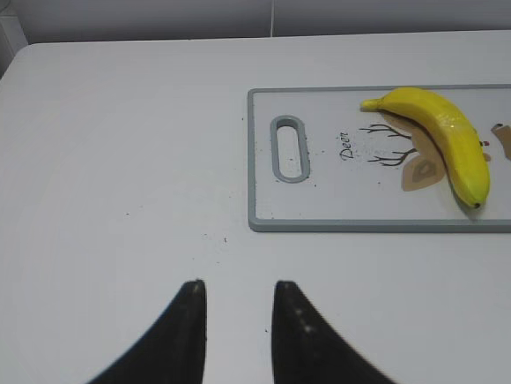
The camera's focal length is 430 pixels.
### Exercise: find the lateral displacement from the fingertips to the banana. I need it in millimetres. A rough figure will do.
The left-right offset of the banana with respect to the end effector is 227 mm to the right.

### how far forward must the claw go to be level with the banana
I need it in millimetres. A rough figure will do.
Looking down the gripper's axis, the fingertips are behind the banana by 350 mm.

